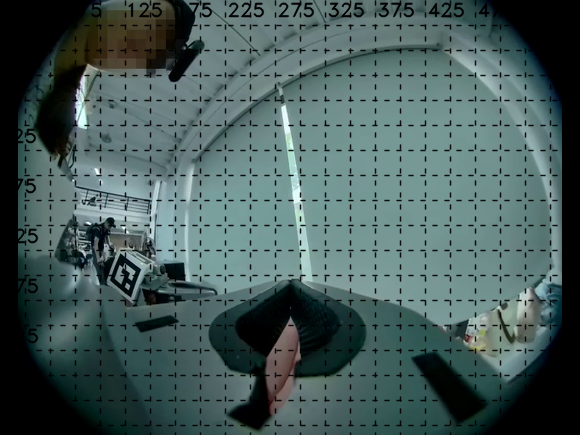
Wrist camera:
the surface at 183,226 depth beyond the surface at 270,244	758 millimetres
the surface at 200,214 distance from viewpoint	1347 millimetres
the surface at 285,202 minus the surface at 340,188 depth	152 millimetres
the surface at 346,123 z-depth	620 millimetres
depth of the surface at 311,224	673 millimetres
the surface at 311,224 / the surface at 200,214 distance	1353 millimetres
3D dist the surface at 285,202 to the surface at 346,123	599 millimetres
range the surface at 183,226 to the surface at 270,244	1614 millimetres
